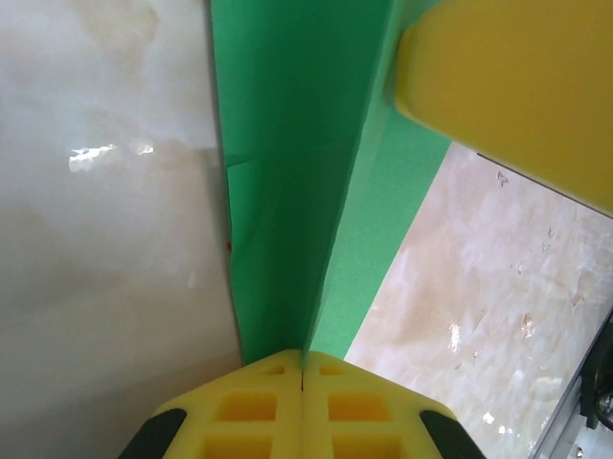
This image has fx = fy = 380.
farther from camera (point <612, 303> vs point <76, 89>)	point <612, 303>
d(point <160, 94>, point <202, 265>) (cm)	3.4
point <434, 273> z distance from camera (cm)	14.0
